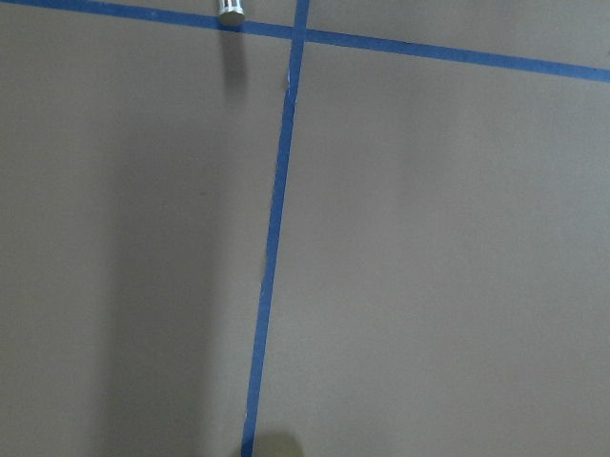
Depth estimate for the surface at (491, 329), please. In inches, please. 14.7 inches.
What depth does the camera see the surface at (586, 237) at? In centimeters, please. 37.3 centimeters.
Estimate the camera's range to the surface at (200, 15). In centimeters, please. 35.5 centimeters.
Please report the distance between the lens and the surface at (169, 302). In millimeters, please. 366 millimeters.
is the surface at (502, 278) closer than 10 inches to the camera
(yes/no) No.
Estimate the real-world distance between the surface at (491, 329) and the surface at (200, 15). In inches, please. 14.0 inches.
